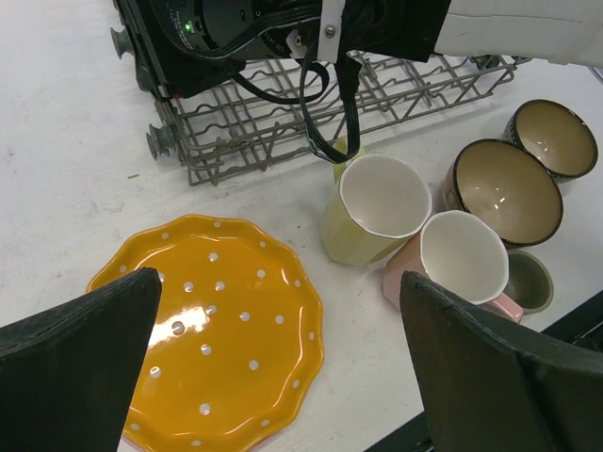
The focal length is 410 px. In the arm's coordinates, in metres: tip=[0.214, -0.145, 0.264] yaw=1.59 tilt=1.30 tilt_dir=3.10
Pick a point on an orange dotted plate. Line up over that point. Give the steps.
Orange dotted plate: pixel (232, 363)
Going straight down, the gripper lands at: (236, 350)
Error right in the picture ≈ -0.003 m
Error up in the picture ≈ -0.010 m
Picture right, in the arm's axes = (cos(yaw), sin(yaw)) = (cos(1.59), sin(1.59)) = (-0.019, 1.000)
Picture up, in the arm's axes = (-sin(yaw), cos(yaw)) = (-1.000, -0.019)
Move = error right × picture right + error up × picture up = -0.003 × (-0.019, 1.000) + (-0.010) × (-1.000, -0.019) = (0.010, -0.003) m
New position = tip + move = (0.214, -0.145) + (0.010, -0.003) = (0.224, -0.148) m
Distance to move = √(0.010² + (-0.003)²) = 0.010 m
Lined up before the move (within 0.02 m)? 0.010 < 0.02, so yes
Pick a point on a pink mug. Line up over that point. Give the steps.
Pink mug: pixel (454, 253)
Going straight down, the gripper lands at: (236, 350)
Error right in the picture ≈ 0.190 m
Error up in the picture ≈ 0.086 m
Picture right, in the arm's axes = (cos(yaw), sin(yaw)) = (cos(1.59), sin(1.59)) = (-0.019, 1.000)
Picture up, in the arm's axes = (-sin(yaw), cos(yaw)) = (-1.000, -0.019)
Move = error right × picture right + error up × picture up = 0.190 × (-0.019, 1.000) + 0.086 × (-1.000, -0.019) = (-0.090, 0.188) m
New position = tip + move = (0.214, -0.145) + (-0.090, 0.188) = (0.124, 0.043) m
Distance to move = √((-0.090)² + 0.188²) = 0.208 m
Lined up before the move (within 0.02 m)? 0.208 ≥ 0.02, so no
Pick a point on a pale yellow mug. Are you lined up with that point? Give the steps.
Pale yellow mug: pixel (379, 204)
Going straight down, the gripper lands at: (236, 350)
Error right in the picture ≈ 0.121 m
Error up in the picture ≈ 0.130 m
Picture right, in the arm's axes = (cos(yaw), sin(yaw)) = (cos(1.59), sin(1.59)) = (-0.019, 1.000)
Picture up, in the arm's axes = (-sin(yaw), cos(yaw)) = (-1.000, -0.019)
Move = error right × picture right + error up × picture up = 0.121 × (-0.019, 1.000) + 0.130 × (-1.000, -0.019) = (-0.132, 0.119) m
New position = tip + move = (0.214, -0.145) + (-0.132, 0.119) = (0.082, -0.026) m
Distance to move = √((-0.132)² + 0.119²) = 0.178 m
Lined up (within 0.02 m)? 0.178 ≥ 0.02, so no
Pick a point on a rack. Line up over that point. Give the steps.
Rack: pixel (229, 134)
Going straight down, the gripper lands at: (236, 350)
Error right in the picture ≈ -0.020 m
Error up in the picture ≈ 0.249 m
Picture right, in the arm's axes = (cos(yaw), sin(yaw)) = (cos(1.59), sin(1.59)) = (-0.019, 1.000)
Picture up, in the arm's axes = (-sin(yaw), cos(yaw)) = (-1.000, -0.019)
Move = error right × picture right + error up × picture up = -0.020 × (-0.019, 1.000) + 0.249 × (-1.000, -0.019) = (-0.249, -0.025) m
New position = tip + move = (0.214, -0.145) + (-0.249, -0.025) = (-0.035, -0.170) m
Distance to move = √((-0.249)² + (-0.025)²) = 0.250 m
Lined up before the move (within 0.02 m)? 0.250 ≥ 0.02, so no
